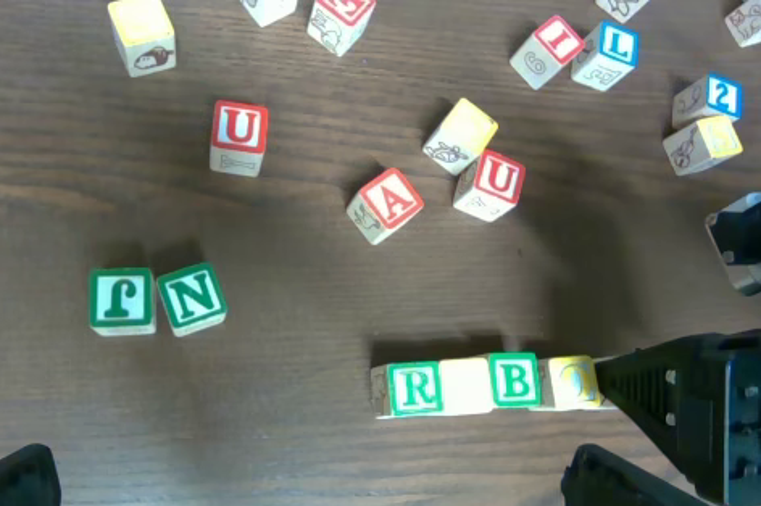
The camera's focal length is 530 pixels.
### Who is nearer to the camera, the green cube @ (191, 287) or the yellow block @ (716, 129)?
The green cube.

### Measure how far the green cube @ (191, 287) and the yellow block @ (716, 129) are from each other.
Approx. 0.380m.

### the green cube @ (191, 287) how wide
Approx. 0.029m.

